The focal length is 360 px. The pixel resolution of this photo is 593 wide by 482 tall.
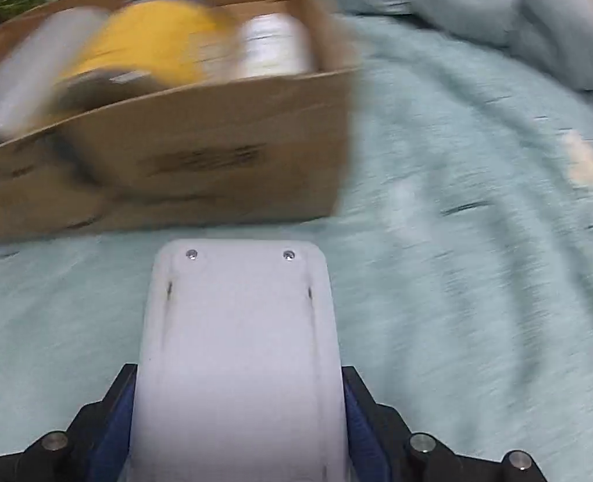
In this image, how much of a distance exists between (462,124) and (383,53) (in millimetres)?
128

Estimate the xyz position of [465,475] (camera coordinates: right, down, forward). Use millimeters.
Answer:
(45, 56, 67)

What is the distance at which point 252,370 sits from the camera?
10.0cm

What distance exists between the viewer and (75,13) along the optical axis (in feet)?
0.60

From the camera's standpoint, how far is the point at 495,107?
288 millimetres

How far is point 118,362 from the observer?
152 millimetres

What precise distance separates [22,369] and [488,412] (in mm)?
243

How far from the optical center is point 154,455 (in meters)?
0.08

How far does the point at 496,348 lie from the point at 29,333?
0.26 meters

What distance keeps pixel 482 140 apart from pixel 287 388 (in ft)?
0.81

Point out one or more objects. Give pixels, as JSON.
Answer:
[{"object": "box", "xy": [222, 151]}]

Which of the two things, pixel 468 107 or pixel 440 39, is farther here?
pixel 440 39

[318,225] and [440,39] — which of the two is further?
[440,39]

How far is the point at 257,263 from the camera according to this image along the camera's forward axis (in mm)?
124

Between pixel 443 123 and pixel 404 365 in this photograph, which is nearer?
pixel 404 365

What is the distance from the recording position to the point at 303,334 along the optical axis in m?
0.11

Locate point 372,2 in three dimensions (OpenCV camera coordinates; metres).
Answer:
(0.111, -0.310, 0.383)

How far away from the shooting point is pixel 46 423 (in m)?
0.13
